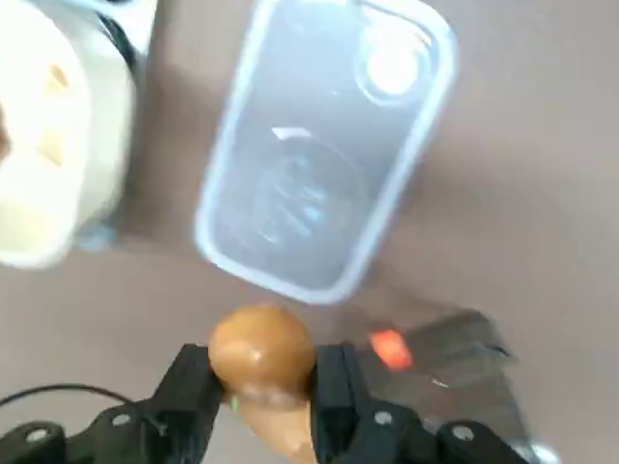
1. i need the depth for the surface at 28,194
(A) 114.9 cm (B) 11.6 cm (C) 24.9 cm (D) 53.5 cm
C
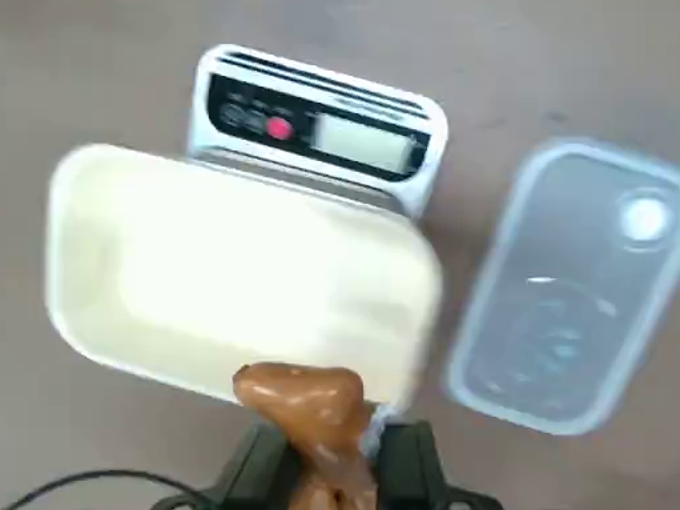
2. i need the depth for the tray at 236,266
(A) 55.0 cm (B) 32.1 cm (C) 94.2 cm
B
